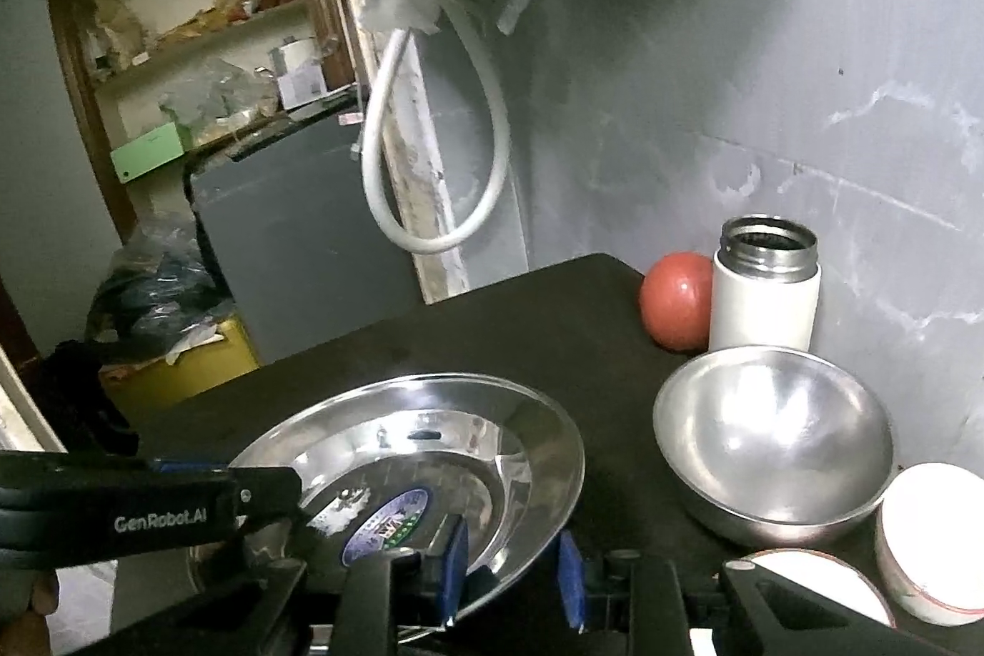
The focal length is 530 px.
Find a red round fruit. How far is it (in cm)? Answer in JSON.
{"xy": [675, 301], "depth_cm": 33.3}
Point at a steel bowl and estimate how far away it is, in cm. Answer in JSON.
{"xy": [768, 436], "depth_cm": 25.5}
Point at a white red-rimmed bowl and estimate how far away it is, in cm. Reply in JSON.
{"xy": [954, 542], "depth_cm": 17.2}
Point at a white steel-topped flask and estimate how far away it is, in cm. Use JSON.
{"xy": [764, 293], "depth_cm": 25.8}
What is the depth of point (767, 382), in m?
0.26
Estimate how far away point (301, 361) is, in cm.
43.6
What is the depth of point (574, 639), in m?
0.22
